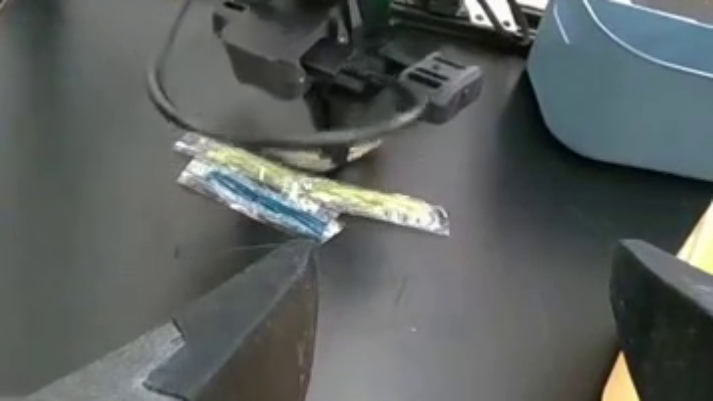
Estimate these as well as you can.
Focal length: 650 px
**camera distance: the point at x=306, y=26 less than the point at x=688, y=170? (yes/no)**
yes

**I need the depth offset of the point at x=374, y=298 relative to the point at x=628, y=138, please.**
Roughly -0.12m.

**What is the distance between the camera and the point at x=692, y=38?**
About 0.65m.

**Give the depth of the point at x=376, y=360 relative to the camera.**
0.37m from the camera.

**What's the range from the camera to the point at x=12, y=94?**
Close to 0.44m.

